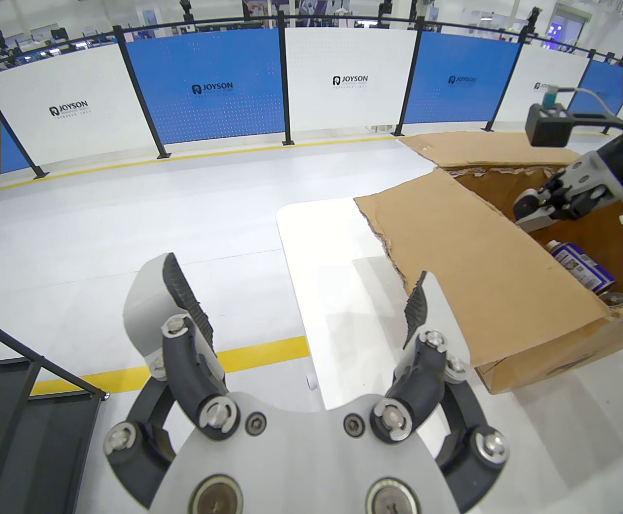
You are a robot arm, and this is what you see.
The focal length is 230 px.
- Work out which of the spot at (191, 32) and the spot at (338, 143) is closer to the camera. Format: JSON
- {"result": "spot at (191, 32)"}
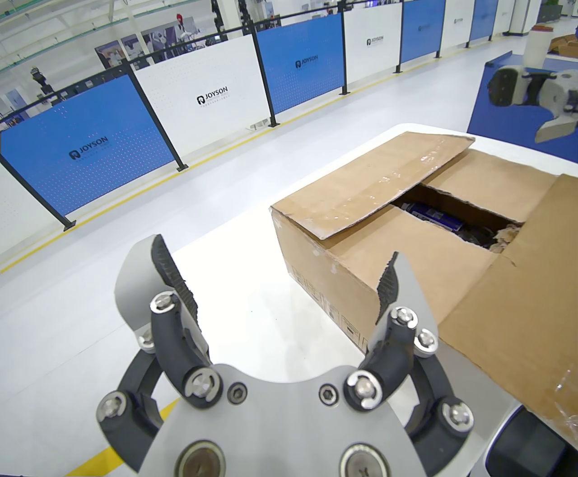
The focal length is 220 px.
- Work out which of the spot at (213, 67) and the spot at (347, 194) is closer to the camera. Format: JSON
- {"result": "spot at (347, 194)"}
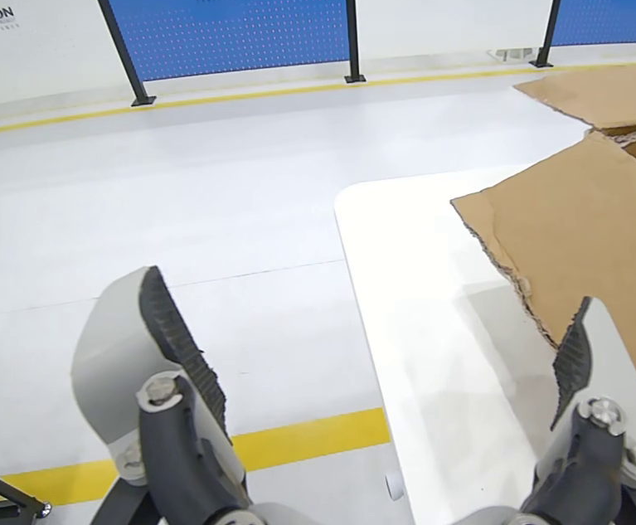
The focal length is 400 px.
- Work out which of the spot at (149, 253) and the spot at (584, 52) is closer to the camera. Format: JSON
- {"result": "spot at (149, 253)"}
